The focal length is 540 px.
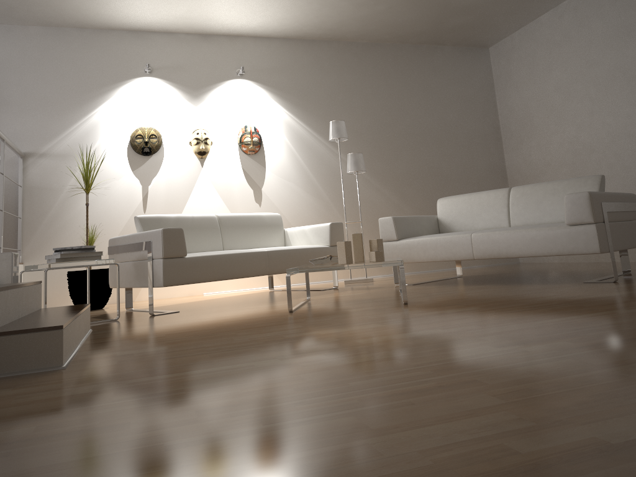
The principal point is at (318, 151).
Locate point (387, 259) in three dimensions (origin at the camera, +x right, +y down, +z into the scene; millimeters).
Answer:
(448, 695, 3485)

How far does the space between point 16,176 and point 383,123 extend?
12.9 ft

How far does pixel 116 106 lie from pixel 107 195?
0.92 metres

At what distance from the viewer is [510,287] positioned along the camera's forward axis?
3656 millimetres

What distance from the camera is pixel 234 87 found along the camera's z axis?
6.03 metres

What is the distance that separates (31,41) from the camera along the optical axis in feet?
17.9

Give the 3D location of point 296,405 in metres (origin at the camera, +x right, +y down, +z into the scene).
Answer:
(-0.05, 0.58, 1.24)

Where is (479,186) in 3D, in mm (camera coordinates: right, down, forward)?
(2002, 429, 6756)

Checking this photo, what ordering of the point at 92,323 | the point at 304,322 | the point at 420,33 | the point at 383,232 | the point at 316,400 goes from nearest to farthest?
the point at 316,400 < the point at 304,322 < the point at 92,323 < the point at 383,232 < the point at 420,33

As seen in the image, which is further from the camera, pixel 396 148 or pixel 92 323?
pixel 396 148

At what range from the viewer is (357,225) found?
615 cm

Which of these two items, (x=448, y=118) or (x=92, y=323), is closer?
(x=92, y=323)

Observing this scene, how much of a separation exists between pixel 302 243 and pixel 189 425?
151 inches

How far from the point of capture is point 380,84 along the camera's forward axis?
6.60 meters

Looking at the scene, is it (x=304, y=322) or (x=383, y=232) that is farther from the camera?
(x=383, y=232)

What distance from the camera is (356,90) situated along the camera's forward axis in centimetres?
648

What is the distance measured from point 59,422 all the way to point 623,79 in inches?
216

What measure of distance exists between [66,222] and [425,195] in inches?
154

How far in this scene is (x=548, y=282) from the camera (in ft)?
12.3

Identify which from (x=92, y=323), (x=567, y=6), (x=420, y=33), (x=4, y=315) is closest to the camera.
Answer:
(x=4, y=315)

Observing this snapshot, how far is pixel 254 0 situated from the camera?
5.33m

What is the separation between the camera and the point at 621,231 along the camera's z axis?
365 cm

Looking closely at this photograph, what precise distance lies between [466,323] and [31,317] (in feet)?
6.25
